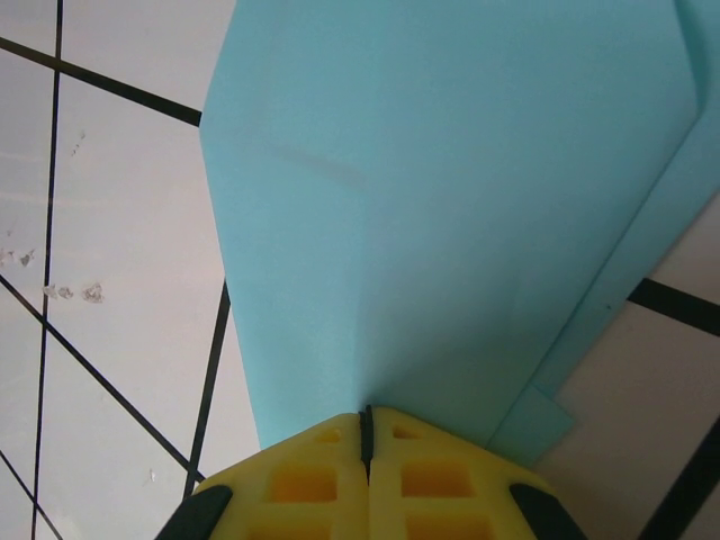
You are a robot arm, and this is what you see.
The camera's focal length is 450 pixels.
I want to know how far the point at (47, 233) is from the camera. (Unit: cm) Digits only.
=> 16.9
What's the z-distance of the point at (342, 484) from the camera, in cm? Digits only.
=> 6.4
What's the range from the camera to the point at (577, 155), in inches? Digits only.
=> 2.6
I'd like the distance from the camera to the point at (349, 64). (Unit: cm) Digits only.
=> 8.6
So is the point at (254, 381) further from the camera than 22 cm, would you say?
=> No.
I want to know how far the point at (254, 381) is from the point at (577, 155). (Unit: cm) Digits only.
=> 8.9
